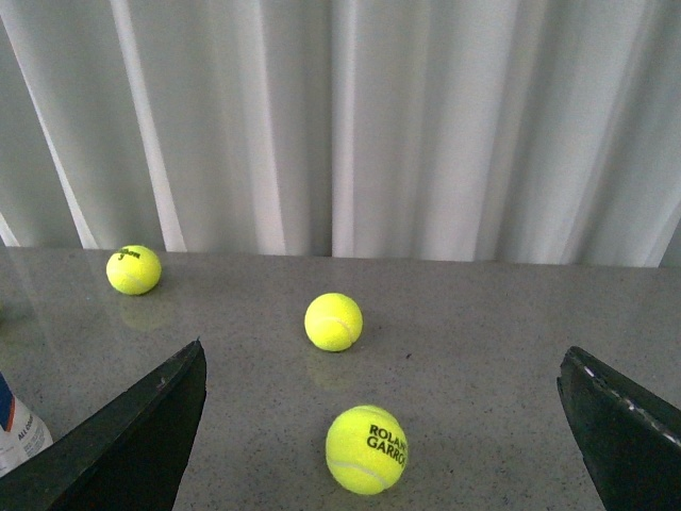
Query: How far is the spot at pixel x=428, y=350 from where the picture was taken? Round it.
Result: 50 cm
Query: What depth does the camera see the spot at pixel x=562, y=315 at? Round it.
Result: 57 cm
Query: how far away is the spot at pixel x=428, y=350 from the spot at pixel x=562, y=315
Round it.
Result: 21 cm
